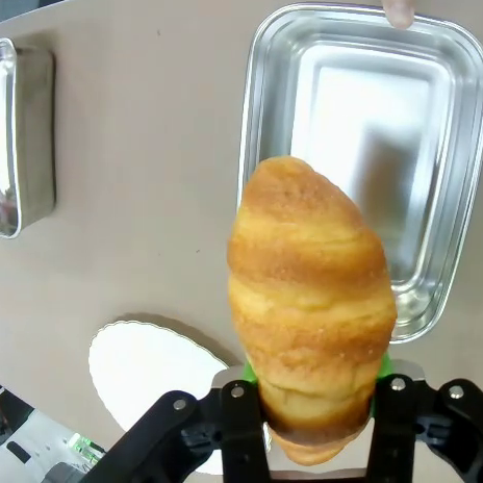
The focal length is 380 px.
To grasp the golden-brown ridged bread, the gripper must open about 0.045 meters.
